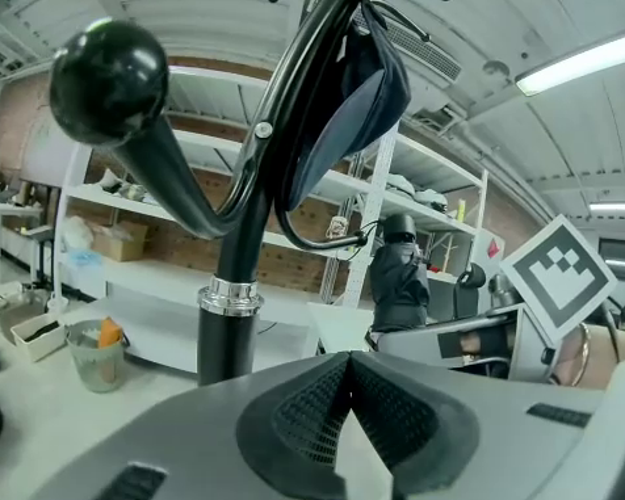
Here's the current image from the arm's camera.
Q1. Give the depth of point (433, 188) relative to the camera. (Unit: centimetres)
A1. About 168.5 centimetres.

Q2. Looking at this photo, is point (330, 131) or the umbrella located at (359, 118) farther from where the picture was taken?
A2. The umbrella located at (359, 118).

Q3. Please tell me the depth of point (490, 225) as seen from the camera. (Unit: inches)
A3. About 80.9 inches.

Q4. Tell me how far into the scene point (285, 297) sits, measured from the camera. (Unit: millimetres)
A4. About 1456 millimetres.

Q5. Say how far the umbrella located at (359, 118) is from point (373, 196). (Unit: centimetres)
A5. About 103.9 centimetres.

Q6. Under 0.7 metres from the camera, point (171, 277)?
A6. No.

